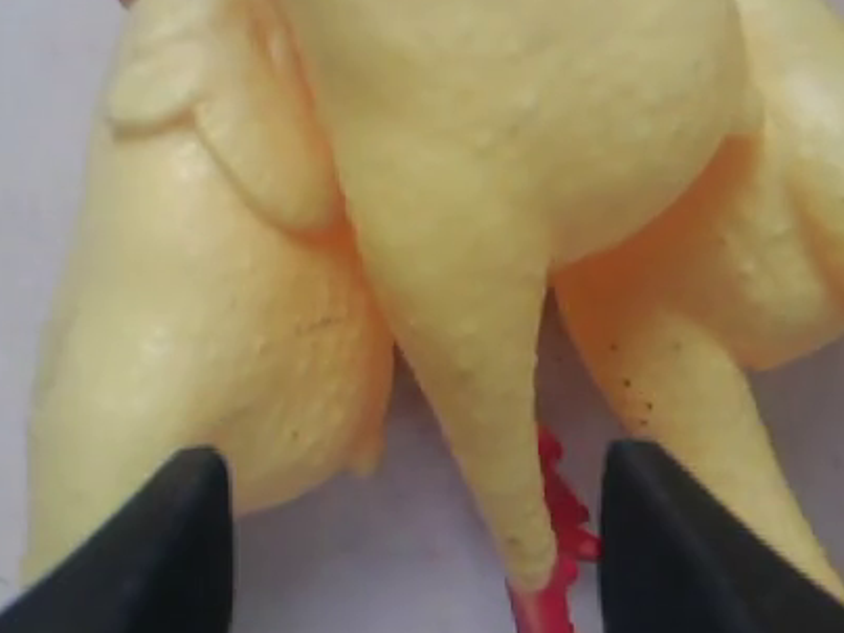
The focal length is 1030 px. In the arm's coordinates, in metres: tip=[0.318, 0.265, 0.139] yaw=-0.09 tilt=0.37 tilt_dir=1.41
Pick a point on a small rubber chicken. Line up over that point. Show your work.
Small rubber chicken: pixel (218, 319)
Where the gripper would land: (393, 401)
Error right in the picture ≈ -0.033 m
Error up in the picture ≈ 0.018 m
Picture right, in the arm's axes = (cos(yaw), sin(yaw)) = (cos(-0.09), sin(-0.09)) = (0.996, -0.090)
Picture up, in the arm's axes = (-sin(yaw), cos(yaw)) = (0.090, 0.996)
Move = error right × picture right + error up × picture up = -0.033 × (0.996, -0.090) + 0.018 × (0.090, 0.996) = (-0.031, 0.021) m
Target = tip + move = (0.318, 0.265) + (-0.031, 0.021) = (0.287, 0.286) m
Length of the move = √((-0.031)² + 0.021²) = 0.037 m
Lined up to begin with (within 0.02 m)? 0.037 ≥ 0.02, so no
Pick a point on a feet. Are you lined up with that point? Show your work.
Feet: pixel (568, 508)
Where the gripper would land: (393, 401)
Error right in the picture ≈ 0.047 m
Error up in the picture ≈ -0.034 m
Picture right, in the arm's axes = (cos(yaw), sin(yaw)) = (cos(-0.09), sin(-0.09)) = (0.996, -0.090)
Picture up, in the arm's axes = (-sin(yaw), cos(yaw)) = (0.090, 0.996)
Move = error right × picture right + error up × picture up = 0.047 × (0.996, -0.090) + (-0.034) × (0.090, 0.996) = (0.044, -0.038) m
Target = tip + move = (0.318, 0.265) + (0.044, -0.038) = (0.362, 0.227) m
Length of the move = √(0.044² + (-0.038)²) = 0.058 m
Lined up (within 0.02 m)? 0.058 ≥ 0.02, so no
